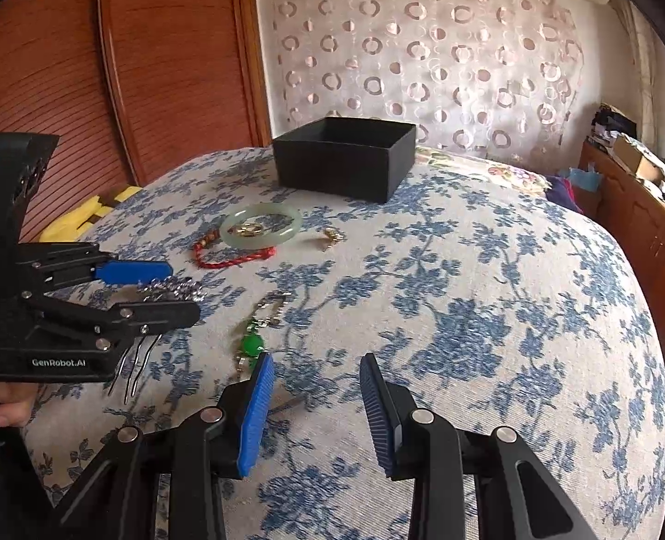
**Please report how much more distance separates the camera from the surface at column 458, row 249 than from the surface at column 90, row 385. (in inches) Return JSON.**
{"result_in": 3.4}

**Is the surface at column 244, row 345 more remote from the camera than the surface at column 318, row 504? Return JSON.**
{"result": true}

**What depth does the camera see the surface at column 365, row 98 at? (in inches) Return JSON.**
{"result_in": 73.0}

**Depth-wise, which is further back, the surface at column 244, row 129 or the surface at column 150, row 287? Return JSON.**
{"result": "surface at column 244, row 129"}

